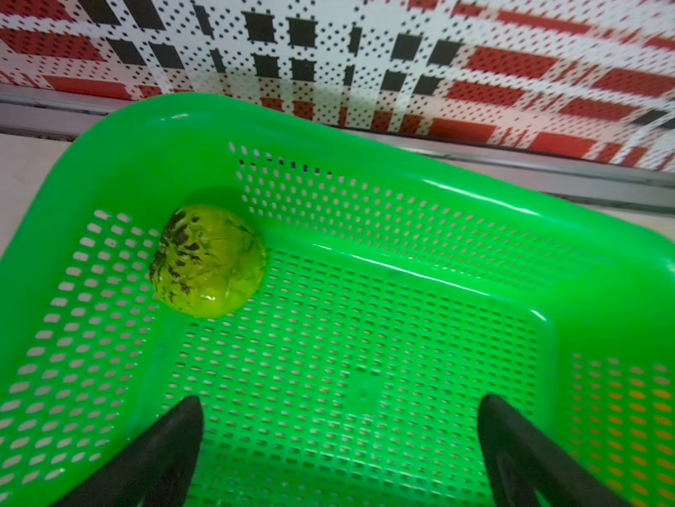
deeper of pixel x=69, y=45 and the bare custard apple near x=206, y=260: pixel x=69, y=45
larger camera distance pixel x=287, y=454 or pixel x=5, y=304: pixel x=287, y=454
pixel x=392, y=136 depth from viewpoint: 29.8 cm
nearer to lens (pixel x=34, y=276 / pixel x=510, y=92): pixel x=34, y=276
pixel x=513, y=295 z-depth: 23.1 cm
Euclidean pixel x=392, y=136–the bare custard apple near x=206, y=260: 22.3 cm
